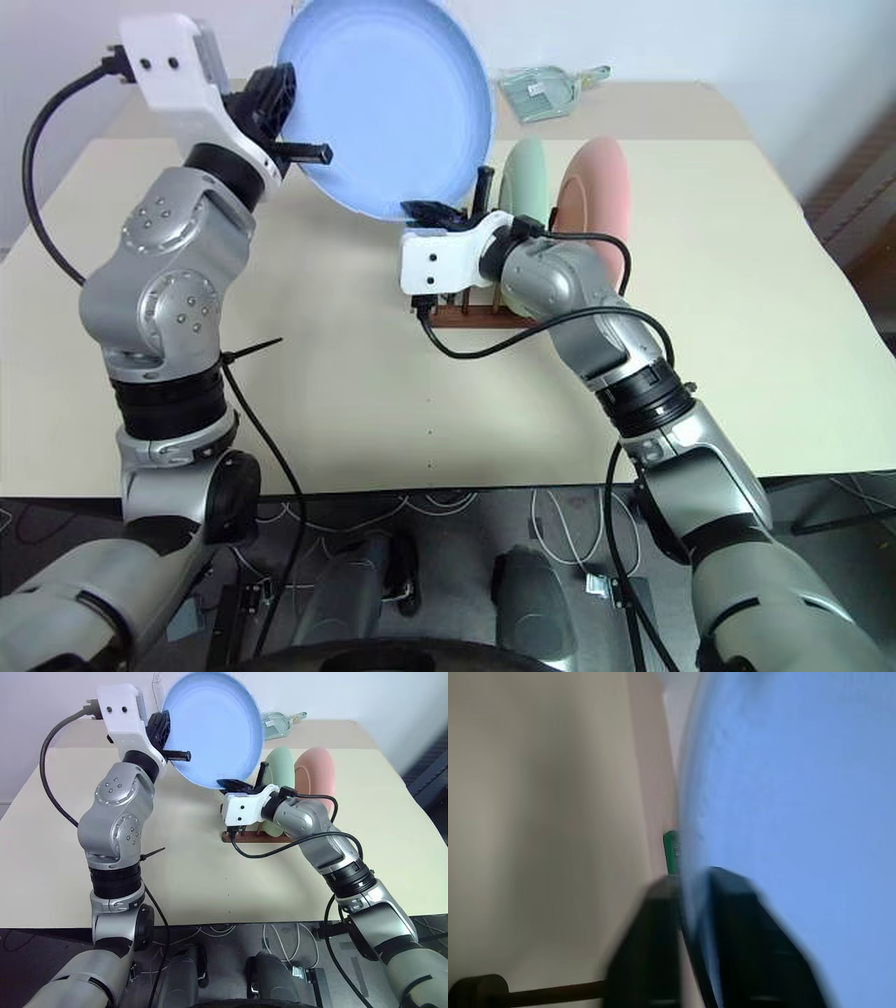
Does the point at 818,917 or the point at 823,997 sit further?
the point at 818,917

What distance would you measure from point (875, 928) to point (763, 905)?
0.256 feet

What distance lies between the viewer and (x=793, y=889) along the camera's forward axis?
0.119 m

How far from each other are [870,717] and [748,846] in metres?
0.077

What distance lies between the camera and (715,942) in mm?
78

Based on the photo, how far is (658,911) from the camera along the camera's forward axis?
0.247ft

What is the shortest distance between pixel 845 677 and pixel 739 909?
0.105 metres

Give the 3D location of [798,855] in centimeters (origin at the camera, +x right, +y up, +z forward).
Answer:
(4.0, -0.5, 12.1)

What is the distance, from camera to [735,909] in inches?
2.98

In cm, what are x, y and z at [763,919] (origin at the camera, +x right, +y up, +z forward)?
(1.8, -1.6, 7.3)

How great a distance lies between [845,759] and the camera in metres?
0.137

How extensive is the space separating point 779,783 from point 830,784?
0.023 m

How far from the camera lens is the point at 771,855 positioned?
0.382 ft

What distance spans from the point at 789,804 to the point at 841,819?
0.94 inches

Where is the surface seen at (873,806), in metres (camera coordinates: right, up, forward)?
(0.074, 0.012, 0.141)

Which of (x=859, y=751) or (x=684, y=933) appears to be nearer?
(x=684, y=933)

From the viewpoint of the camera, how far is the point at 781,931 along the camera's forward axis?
0.071m

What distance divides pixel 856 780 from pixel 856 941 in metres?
0.057

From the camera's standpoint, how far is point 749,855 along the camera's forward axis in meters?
0.112

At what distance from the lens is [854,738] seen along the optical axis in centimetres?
14.1

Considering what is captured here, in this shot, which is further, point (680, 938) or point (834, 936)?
point (834, 936)
